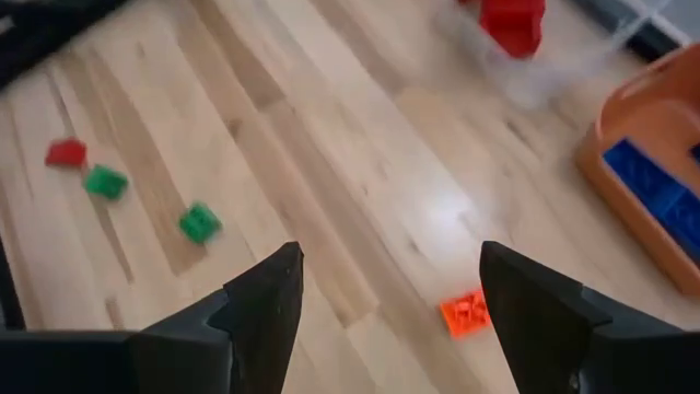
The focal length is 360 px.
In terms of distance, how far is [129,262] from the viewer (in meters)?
0.405

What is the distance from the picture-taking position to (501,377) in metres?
0.308

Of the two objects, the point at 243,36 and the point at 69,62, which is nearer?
the point at 243,36

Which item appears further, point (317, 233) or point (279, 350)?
point (317, 233)

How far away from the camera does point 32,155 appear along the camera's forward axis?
1.555ft

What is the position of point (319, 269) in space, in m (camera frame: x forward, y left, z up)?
(0.362, 0.036, -0.071)

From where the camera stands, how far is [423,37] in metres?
0.409

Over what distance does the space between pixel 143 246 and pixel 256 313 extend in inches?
15.95

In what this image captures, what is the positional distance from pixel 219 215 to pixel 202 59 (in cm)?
21.6

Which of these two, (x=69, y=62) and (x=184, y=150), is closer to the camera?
(x=184, y=150)

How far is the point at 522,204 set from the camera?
1.122 ft

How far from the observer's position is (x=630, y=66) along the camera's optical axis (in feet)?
1.167

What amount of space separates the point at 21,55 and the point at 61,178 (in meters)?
0.211

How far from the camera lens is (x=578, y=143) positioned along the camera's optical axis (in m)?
0.347

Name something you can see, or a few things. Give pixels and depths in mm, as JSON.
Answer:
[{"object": "orange block", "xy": [469, 313], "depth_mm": 305}]

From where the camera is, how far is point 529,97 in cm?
36.6

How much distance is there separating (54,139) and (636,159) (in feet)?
2.223

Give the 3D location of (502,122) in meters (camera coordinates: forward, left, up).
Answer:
(0.366, -0.153, 0.081)
